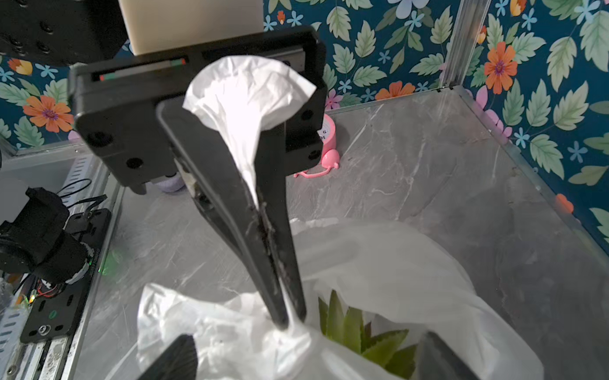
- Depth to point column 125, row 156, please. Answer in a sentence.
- In camera coordinates, point column 125, row 156 has a depth of 11.8 cm.
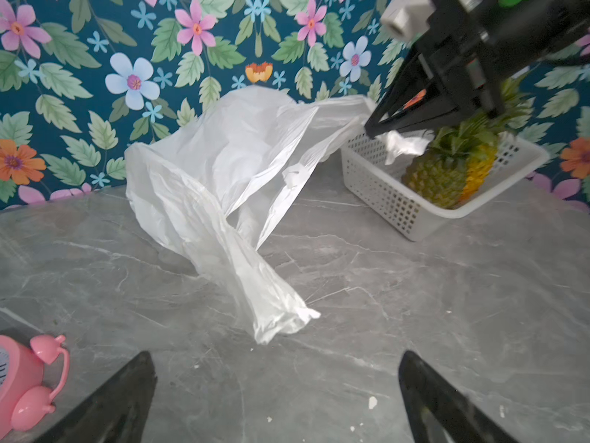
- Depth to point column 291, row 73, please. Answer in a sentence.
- In camera coordinates, point column 291, row 73 has a depth of 57.2 cm.
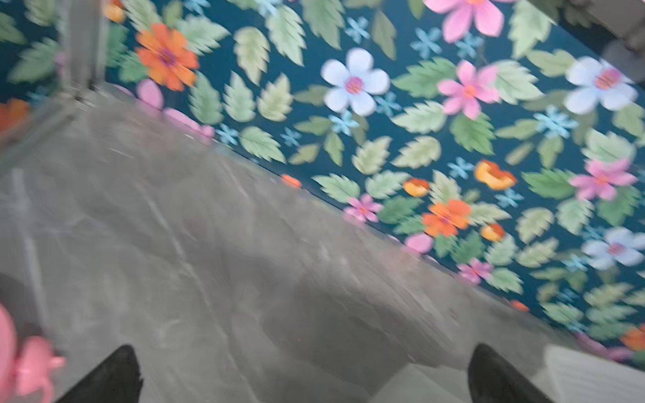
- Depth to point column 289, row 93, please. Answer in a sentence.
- In camera coordinates, point column 289, row 93 has a depth of 46.4 cm.
